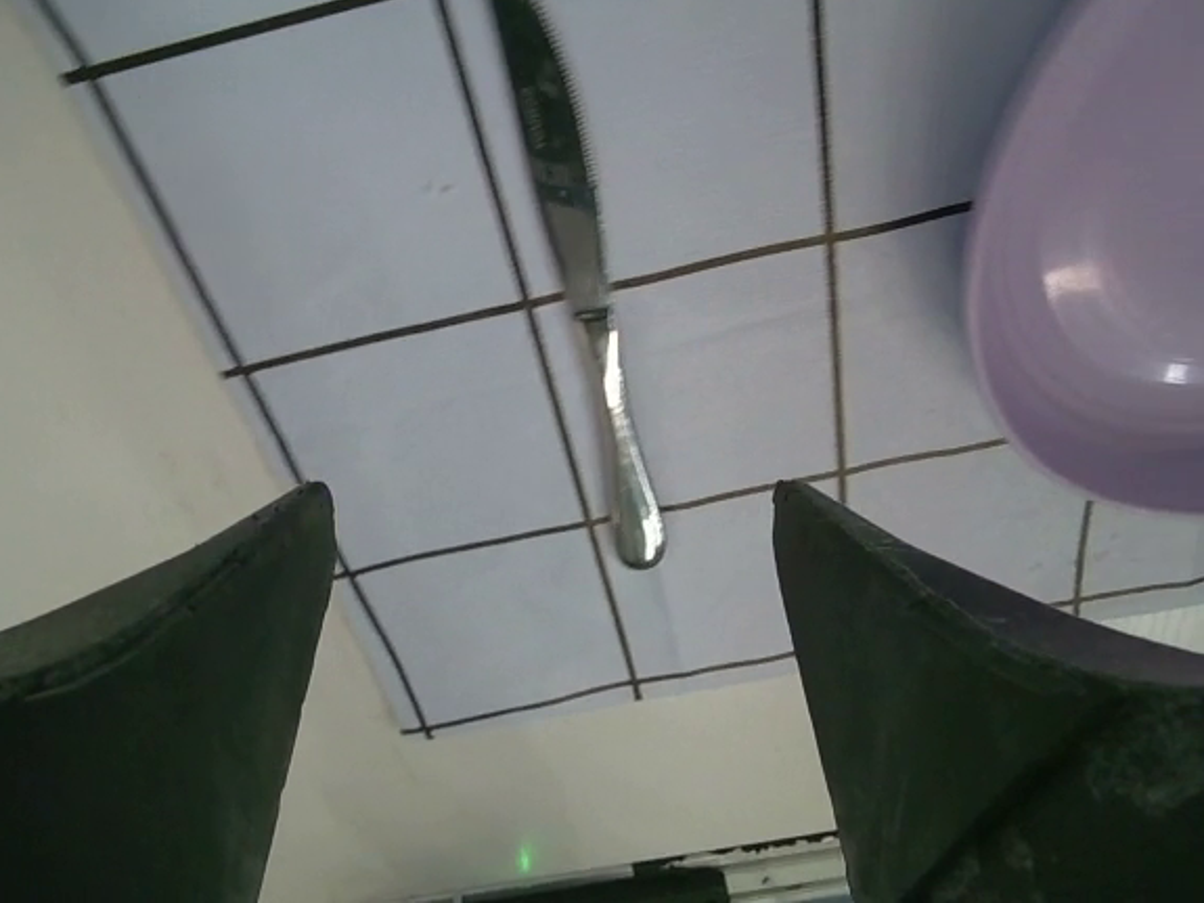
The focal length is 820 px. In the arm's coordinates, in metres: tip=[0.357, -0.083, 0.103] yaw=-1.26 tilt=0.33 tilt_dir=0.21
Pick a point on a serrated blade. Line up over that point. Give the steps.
Serrated blade: at (541, 80)
Going straight down, the gripper lands at: (543, 303)
Error right in the image: about 0.001 m
Error up in the image: about 0.058 m
Image right, in the arm's axes = (cos(yaw), sin(yaw)) = (cos(-1.26), sin(-1.26)) = (0.306, -0.952)
Image up, in the arm's axes = (-sin(yaw), cos(yaw)) = (0.952, 0.306)
Move = error right * image right + error up * image up = 0.001 * (0.306, -0.952) + 0.058 * (0.952, 0.306) = (0.056, 0.017) m
Target = tip + move = (0.357, -0.083) + (0.056, 0.017) = (0.413, -0.066) m
Distance to move = sqrt(0.056^2 + 0.017^2) = 0.059 m
Already lined up (within 0.02 m)? 0.059 >= 0.02, so no
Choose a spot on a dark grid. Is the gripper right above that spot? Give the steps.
Dark grid: at (84, 74)
Going straight down, the gripper lands at: (543, 303)
Error right in the image: about -0.105 m
Error up in the image: about 0.062 m
Image right, in the arm's axes = (cos(yaw), sin(yaw)) = (cos(-1.26), sin(-1.26)) = (0.306, -0.952)
Image up, in the arm's axes = (-sin(yaw), cos(yaw)) = (0.952, 0.306)
Move = error right * image right + error up * image up = -0.105 * (0.306, -0.952) + 0.062 * (0.952, 0.306) = (0.027, 0.119) m
Target = tip + move = (0.357, -0.083) + (0.027, 0.119) = (0.384, 0.036) m
Distance to move = sqrt(0.027^2 + 0.119^2) = 0.122 m
Lined up (within 0.02 m)? 0.122 >= 0.02, so no
